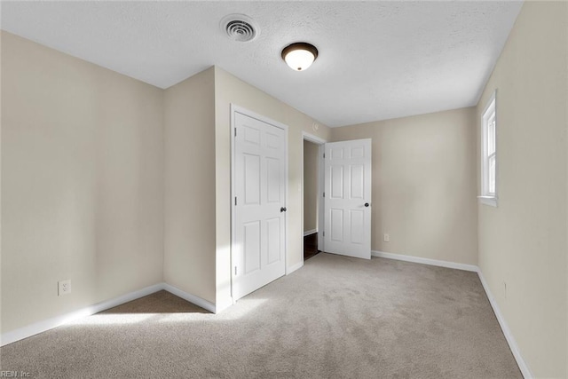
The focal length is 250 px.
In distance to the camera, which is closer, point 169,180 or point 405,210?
point 169,180

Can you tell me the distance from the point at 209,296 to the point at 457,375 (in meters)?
2.08

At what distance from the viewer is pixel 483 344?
6.31ft

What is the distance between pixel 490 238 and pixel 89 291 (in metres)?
4.13

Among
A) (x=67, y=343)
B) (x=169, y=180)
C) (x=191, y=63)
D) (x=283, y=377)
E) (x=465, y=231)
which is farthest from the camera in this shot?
(x=465, y=231)

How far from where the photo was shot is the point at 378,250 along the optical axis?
4.38 m

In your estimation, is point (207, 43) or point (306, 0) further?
point (207, 43)

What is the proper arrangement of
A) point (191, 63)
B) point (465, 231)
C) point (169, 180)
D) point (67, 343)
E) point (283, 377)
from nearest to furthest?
point (283, 377) → point (67, 343) → point (191, 63) → point (169, 180) → point (465, 231)

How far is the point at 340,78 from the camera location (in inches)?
108

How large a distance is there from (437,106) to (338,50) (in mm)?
2316

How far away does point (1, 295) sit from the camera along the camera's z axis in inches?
74.9

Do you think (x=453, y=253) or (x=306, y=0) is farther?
(x=453, y=253)

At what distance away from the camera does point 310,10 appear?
1.70 metres

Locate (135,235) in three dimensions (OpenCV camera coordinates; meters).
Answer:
(-1.65, 0.51, 2.77)

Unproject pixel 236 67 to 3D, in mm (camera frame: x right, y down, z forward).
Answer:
(-474, -1223, 2490)

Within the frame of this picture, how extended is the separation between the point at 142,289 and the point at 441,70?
3.97 m

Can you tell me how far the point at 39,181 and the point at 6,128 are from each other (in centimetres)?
45

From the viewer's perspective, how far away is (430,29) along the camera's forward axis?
1.89m

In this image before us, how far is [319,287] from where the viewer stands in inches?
120

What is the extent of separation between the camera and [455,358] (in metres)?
1.78

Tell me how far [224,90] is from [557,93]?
2421mm

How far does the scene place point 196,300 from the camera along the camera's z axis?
2611 mm

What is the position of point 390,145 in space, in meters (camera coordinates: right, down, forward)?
(1.82, -0.76, 4.24)
